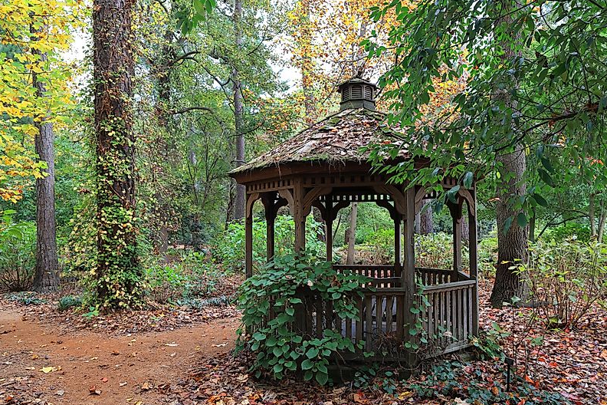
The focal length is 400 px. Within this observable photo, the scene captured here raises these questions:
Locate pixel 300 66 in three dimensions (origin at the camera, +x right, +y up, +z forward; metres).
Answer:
(-0.09, 4.62, 13.73)

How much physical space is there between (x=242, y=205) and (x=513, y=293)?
10423 millimetres

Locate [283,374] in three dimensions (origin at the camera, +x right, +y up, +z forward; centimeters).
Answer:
(-24, -202, 476)

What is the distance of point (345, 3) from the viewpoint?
13.0m

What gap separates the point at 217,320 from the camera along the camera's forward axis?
7.88 metres

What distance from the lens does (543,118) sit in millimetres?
2786

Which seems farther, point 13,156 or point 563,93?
point 13,156

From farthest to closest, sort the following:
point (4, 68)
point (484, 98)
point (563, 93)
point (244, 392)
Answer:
point (4, 68) > point (244, 392) > point (563, 93) > point (484, 98)

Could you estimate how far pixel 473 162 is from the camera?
9.81 feet

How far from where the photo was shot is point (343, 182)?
4.91 metres

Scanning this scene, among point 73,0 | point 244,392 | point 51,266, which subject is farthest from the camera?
point 51,266

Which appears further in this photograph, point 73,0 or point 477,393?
point 73,0

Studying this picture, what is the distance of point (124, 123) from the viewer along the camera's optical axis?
7.86 metres

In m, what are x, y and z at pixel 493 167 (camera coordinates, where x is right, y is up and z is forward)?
(1.23, 0.23, 2.66)

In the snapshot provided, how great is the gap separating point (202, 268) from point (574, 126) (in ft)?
32.5

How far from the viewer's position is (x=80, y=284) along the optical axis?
27.2 ft

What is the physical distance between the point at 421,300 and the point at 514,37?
3049 mm

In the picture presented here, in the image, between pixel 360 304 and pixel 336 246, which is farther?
pixel 336 246

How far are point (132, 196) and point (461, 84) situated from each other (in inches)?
410

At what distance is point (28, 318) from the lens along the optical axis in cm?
781

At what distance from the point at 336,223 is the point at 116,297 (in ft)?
41.3

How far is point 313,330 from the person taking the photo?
4.90 metres

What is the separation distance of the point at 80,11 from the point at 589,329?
10.4m
